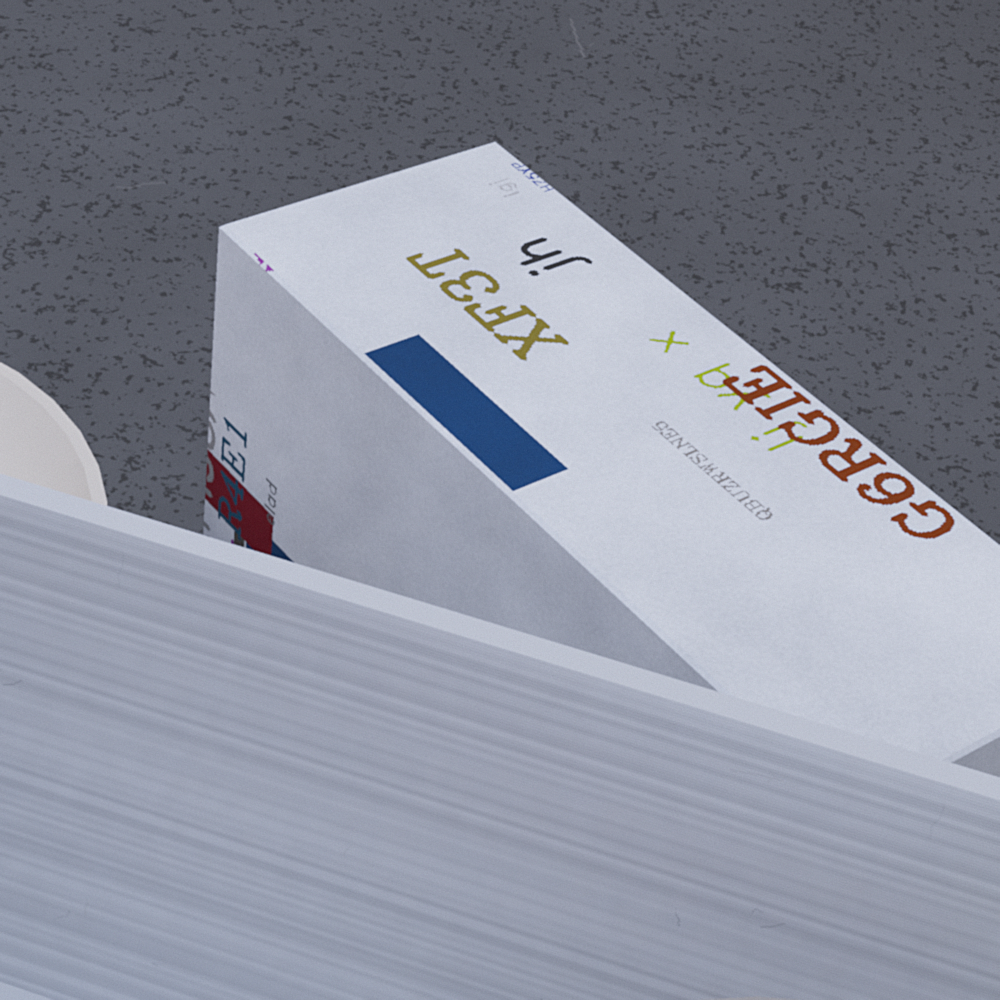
distance from camera to pixel (141, 878): 42.1 cm
sensor-to-pixel (417, 973) distance: 41.4 cm
3D dist pixel (114, 500) to pixel (417, 973): 18.4 cm
